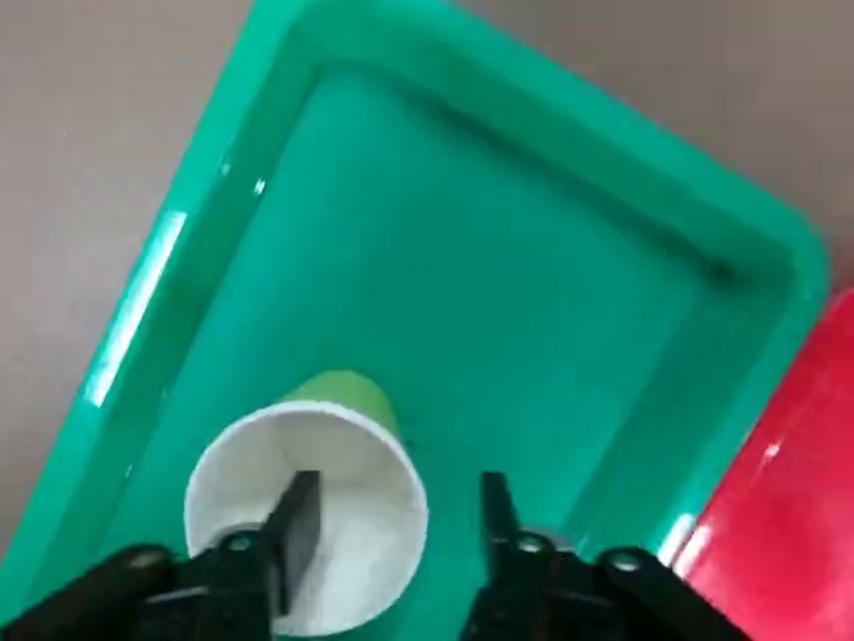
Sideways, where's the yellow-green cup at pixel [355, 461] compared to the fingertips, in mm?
About 23 millimetres left, I think.

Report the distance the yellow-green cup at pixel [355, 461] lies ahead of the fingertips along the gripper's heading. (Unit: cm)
The yellow-green cup at pixel [355, 461]: 5.5 centimetres.

